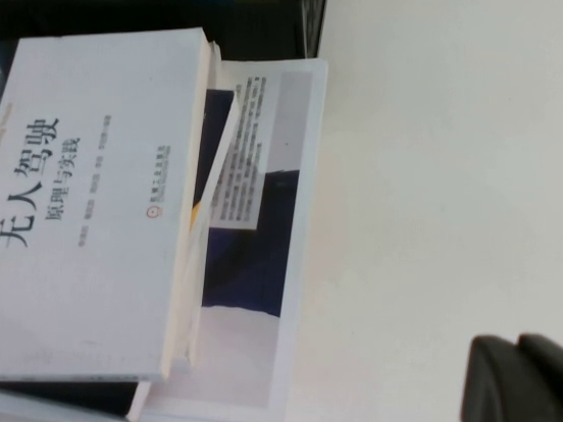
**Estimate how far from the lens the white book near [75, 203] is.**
Around 29.2 centimetres.

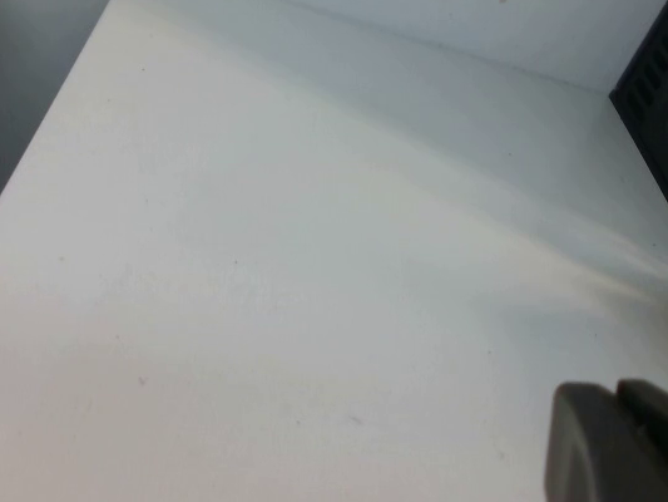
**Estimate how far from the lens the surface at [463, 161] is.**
Around 48.0 centimetres.

